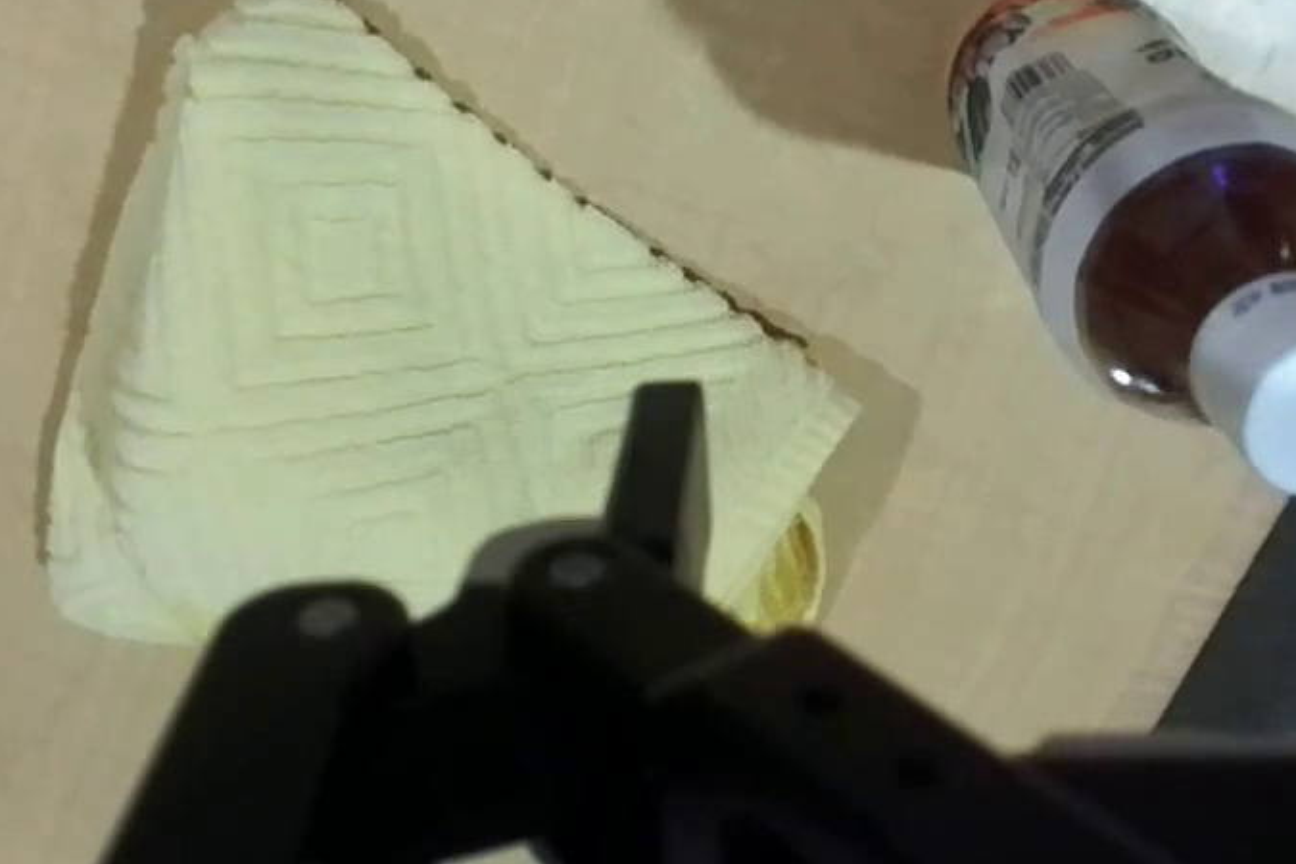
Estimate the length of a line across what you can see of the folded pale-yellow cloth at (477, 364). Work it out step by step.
Physical size: about 21.8 cm
Edge pixels: (98, 278), (841, 448)
Size in pixels = sqrt((841 - 98)^2 + (448 - 278)^2) = 762 px
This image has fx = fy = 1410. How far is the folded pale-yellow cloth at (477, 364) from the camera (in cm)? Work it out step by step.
Depth = focal length * physical size / size in pixels = 1410 * 21.8 / 762 = 40.3 cm
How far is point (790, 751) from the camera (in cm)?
8.7
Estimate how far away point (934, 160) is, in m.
0.42
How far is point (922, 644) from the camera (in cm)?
49.4
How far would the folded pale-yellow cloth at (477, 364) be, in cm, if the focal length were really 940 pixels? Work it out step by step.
Depth = focal length * physical size / size in pixels = 940 * 21.8 / 762 = 26.9 cm
